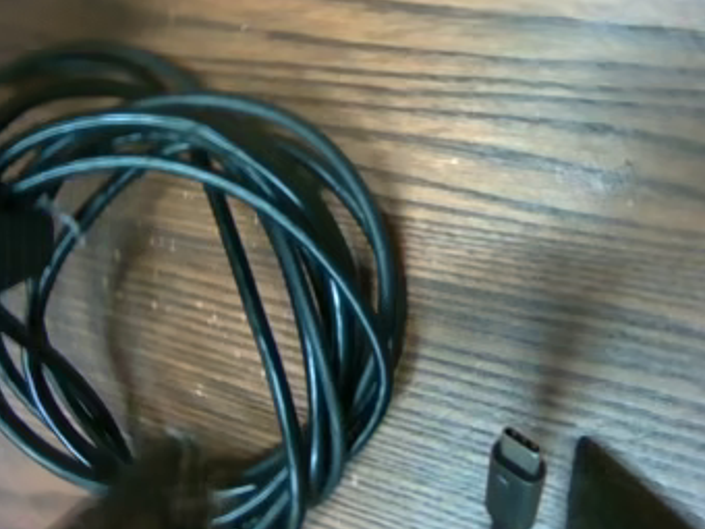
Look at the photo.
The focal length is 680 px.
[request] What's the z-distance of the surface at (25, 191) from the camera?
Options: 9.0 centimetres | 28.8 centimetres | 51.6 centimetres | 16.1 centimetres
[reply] 16.1 centimetres
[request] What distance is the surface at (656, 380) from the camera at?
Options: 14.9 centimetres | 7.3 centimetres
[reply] 14.9 centimetres
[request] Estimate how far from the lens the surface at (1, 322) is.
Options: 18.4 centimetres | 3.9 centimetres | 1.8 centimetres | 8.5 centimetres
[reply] 18.4 centimetres
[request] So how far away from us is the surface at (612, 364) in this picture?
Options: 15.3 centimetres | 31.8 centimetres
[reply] 15.3 centimetres
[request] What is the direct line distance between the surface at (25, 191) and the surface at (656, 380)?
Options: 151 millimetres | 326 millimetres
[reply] 151 millimetres
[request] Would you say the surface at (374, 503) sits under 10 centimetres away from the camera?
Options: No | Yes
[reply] No
